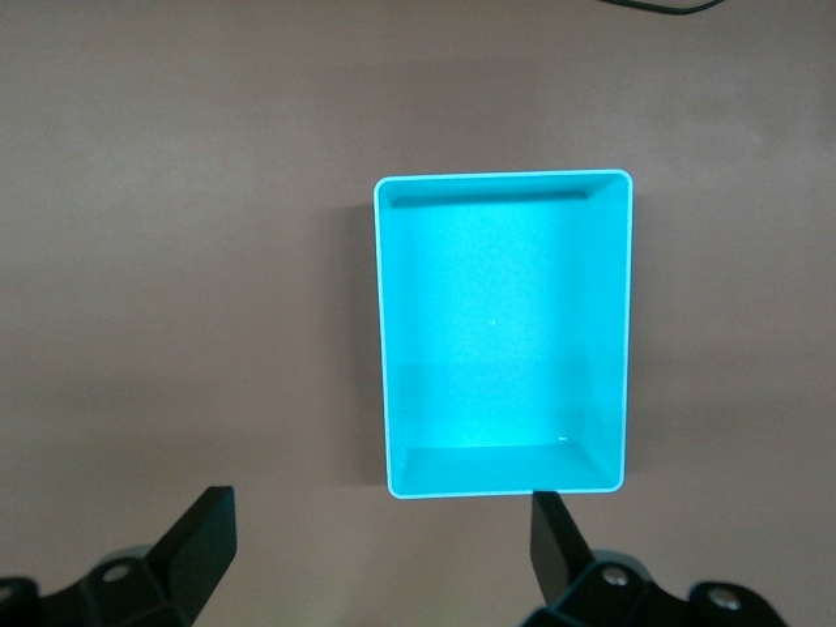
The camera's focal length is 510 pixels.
Lining up the fingers on the teal bin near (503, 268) means moving them 0.107 m right and 0.065 m up.
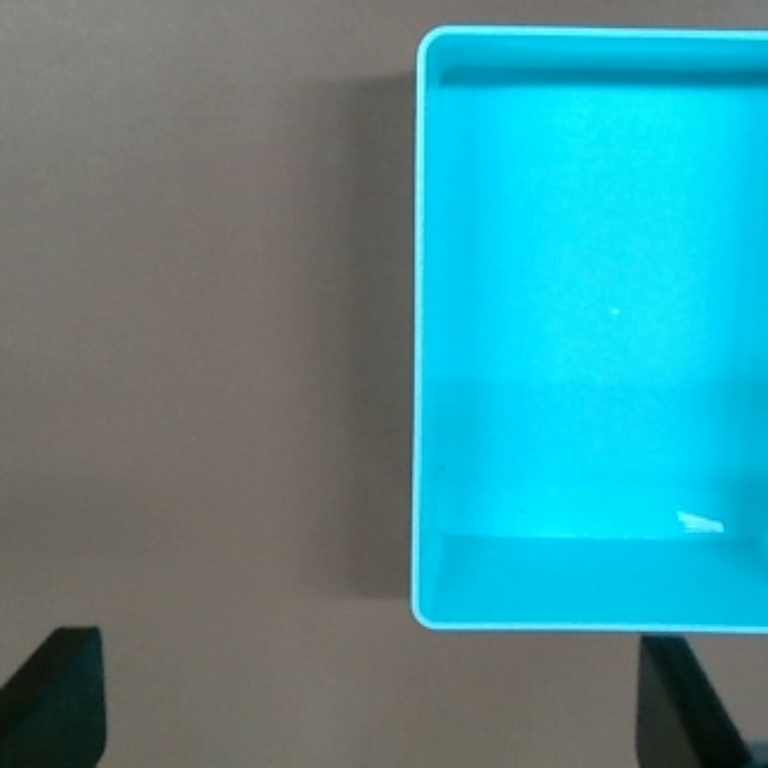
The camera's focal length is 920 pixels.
Lining up the fingers on the teal bin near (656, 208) means moving them 0.144 m right and 0.081 m up.
